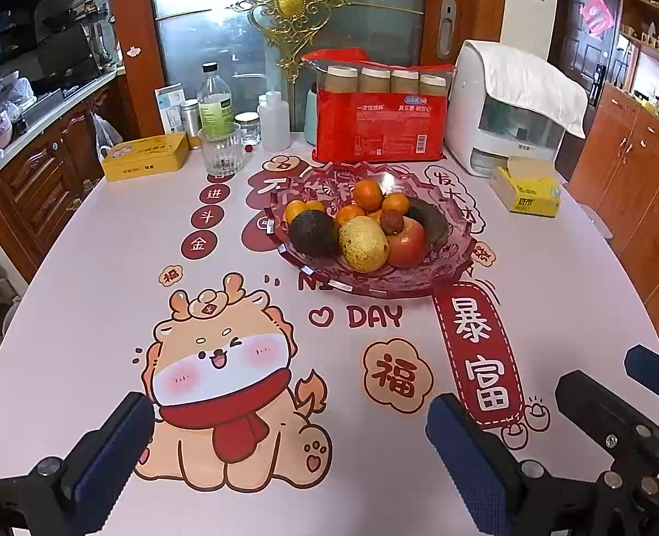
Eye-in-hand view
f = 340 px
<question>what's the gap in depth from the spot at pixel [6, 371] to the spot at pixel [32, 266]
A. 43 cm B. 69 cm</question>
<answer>B</answer>
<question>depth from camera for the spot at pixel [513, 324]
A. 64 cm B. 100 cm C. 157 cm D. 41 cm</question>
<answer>D</answer>
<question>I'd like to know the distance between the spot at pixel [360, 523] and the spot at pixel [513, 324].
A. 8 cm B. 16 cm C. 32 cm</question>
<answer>C</answer>
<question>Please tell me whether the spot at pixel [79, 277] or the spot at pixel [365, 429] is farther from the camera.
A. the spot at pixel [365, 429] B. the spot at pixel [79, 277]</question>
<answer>B</answer>
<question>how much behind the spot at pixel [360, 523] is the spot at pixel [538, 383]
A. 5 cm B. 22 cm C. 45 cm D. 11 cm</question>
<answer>D</answer>
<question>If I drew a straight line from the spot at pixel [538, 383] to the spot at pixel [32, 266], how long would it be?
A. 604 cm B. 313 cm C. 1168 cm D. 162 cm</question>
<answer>D</answer>
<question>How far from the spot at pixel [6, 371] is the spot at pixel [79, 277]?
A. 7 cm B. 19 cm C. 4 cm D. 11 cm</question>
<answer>B</answer>
